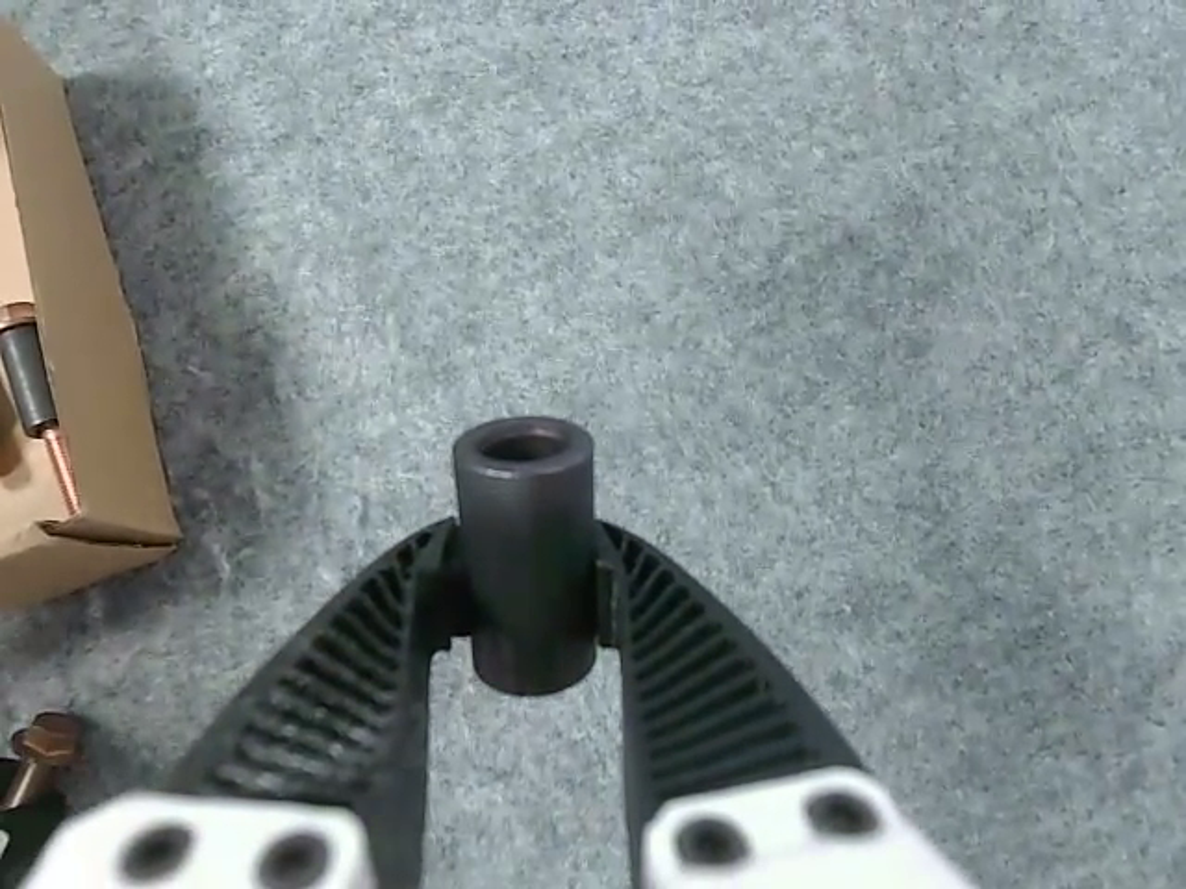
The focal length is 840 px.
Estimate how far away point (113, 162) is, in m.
0.30
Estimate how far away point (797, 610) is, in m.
0.26
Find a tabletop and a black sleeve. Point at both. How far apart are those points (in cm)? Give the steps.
Tabletop: pixel (890, 278), depth: about 27.4 cm
Black sleeve: pixel (523, 502), depth: about 11.8 cm
Offset in the image plane: about 12.4 cm
Depth offset = 27.4 - 11.8 = 15.6 cm
Straight-line distance = sqrt(offset in the image plane^2 + depth offset^2) = sqrt(12.4^2 + 15.6^2) = 19.9 cm
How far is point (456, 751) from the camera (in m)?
0.25
